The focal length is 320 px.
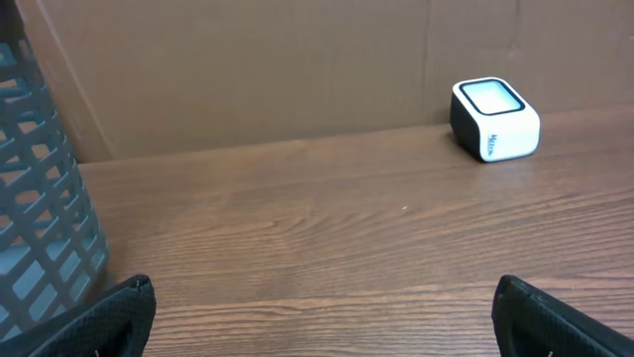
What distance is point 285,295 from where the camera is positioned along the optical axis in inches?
11.95

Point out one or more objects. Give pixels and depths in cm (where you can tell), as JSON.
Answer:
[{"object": "white scanner box", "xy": [495, 122], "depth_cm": 43.9}, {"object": "grey mesh basket", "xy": [41, 218]}, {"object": "brown cardboard wall", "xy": [297, 69], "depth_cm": 55.8}]

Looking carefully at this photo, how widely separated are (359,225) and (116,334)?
31.5cm

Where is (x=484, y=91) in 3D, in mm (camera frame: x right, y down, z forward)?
(248, -131, 478)

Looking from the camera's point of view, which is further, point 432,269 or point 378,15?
point 378,15

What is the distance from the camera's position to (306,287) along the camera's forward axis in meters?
0.309

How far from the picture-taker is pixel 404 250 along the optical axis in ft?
1.100

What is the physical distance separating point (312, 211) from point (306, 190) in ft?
0.171

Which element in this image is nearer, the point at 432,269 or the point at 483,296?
the point at 483,296

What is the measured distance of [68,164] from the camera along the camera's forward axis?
0.891 ft

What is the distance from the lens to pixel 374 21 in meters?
0.517

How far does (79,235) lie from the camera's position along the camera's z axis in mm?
280

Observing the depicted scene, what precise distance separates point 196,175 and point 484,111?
0.458 metres

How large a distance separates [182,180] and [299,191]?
21.0 cm

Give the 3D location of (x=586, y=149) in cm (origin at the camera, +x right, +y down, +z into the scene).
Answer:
(38.9, -4.4, 46.1)

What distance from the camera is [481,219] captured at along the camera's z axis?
1.184ft

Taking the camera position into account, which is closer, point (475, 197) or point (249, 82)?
point (475, 197)

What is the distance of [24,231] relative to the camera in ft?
0.720
